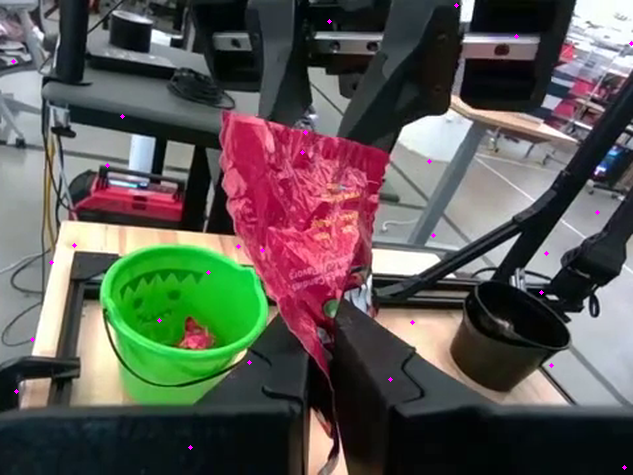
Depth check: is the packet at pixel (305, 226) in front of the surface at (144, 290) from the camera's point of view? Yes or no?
Yes
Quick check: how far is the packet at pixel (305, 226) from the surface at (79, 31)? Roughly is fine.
Approximately 34 inches.
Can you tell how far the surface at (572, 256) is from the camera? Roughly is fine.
38 inches or so.
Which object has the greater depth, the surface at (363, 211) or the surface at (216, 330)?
The surface at (216, 330) is further.
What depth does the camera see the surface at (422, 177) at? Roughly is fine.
I'd say 155 inches.
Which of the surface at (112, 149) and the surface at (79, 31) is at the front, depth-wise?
Going with the surface at (79, 31).
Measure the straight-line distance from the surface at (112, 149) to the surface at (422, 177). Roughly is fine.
It's about 103 inches.
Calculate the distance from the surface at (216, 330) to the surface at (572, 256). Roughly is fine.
About 32 inches.
